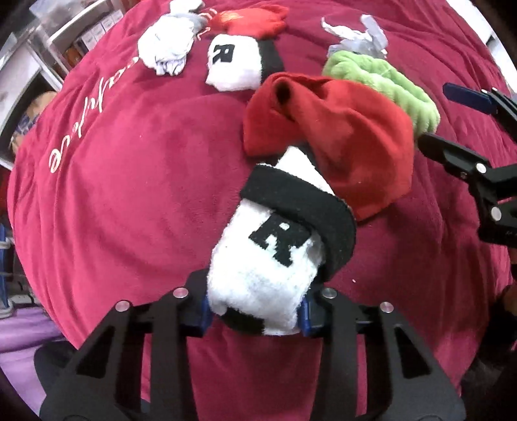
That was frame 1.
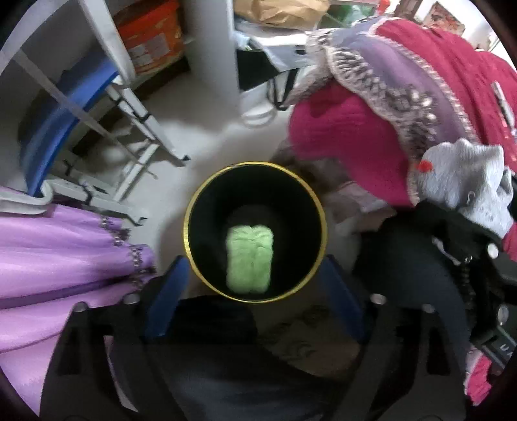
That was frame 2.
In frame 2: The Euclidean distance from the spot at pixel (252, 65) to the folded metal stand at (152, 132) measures 306 mm.
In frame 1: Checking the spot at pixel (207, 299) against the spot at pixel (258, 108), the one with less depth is the spot at pixel (207, 299).
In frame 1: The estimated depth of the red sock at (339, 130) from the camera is 87 mm.
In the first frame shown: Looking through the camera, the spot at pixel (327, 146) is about 93 mm away.
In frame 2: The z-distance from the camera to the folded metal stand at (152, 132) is 436 mm.
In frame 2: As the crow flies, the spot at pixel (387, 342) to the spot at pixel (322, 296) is 538 mm.
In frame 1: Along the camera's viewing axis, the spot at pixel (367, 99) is 83 mm out.
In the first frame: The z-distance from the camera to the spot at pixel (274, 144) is 107 mm.
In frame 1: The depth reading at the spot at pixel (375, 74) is 91 mm.
